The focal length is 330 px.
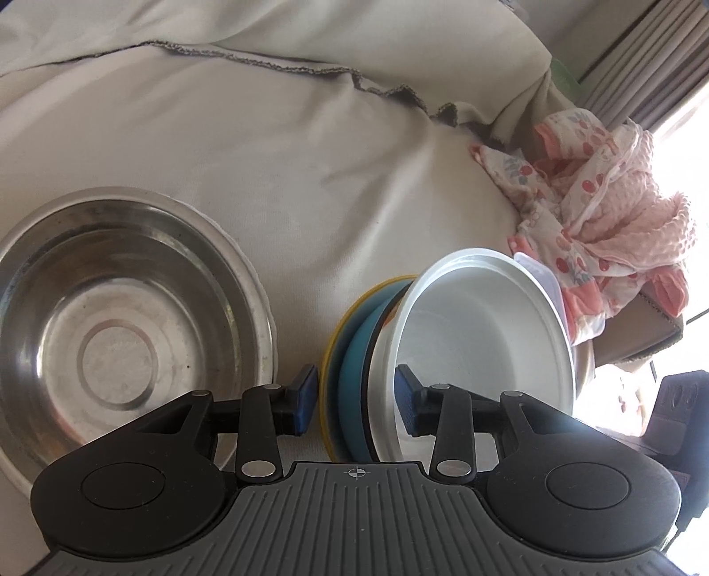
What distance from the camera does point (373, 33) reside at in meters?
0.388

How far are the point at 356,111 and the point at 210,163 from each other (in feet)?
0.745

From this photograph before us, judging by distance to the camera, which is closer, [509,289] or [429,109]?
[509,289]

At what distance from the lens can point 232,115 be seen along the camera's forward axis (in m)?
0.282

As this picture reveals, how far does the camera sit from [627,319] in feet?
1.494

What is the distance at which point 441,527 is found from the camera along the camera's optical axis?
0.147ft

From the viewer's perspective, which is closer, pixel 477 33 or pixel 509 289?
pixel 509 289

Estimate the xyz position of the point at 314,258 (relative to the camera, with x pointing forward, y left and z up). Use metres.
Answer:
(0.258, 0.032, 0.026)

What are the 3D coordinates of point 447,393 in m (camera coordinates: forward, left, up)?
(0.093, -0.027, -0.030)

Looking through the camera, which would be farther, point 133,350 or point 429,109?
point 429,109

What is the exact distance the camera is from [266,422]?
7.8 cm

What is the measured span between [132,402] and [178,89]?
0.998 ft

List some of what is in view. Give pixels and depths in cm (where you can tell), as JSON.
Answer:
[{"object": "stainless steel bowl", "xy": [119, 319], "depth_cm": 16.1}, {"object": "yellow-rimmed blue plate", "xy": [334, 367]}, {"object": "beige cloth", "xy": [288, 155], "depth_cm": 29.2}, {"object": "white bowl", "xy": [482, 341], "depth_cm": 17.9}]

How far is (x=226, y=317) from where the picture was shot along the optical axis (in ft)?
0.559

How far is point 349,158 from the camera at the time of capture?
332mm

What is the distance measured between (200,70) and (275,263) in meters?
0.273

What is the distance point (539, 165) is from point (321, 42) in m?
0.463

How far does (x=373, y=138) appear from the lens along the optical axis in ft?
1.224
